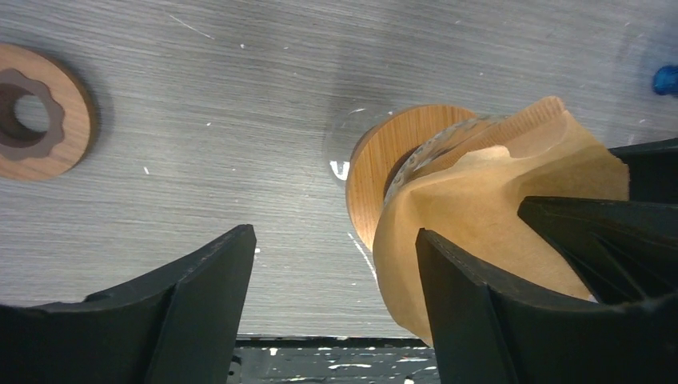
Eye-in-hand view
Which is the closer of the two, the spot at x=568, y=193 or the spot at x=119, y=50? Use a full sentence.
When the spot at x=568, y=193 and the spot at x=119, y=50 are compared by distance to the camera, the closer is the spot at x=568, y=193.

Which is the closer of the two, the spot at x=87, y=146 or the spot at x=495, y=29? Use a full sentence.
When the spot at x=87, y=146 and the spot at x=495, y=29 are compared by distance to the camera, the closer is the spot at x=87, y=146.

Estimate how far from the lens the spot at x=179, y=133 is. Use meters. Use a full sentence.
Measured from the camera, the spot at x=179, y=133 is 0.302 m away.

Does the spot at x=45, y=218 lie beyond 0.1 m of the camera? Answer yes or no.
Yes

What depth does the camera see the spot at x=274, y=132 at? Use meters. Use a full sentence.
The distance from the camera to the spot at x=274, y=132 comes out to 0.316 m.

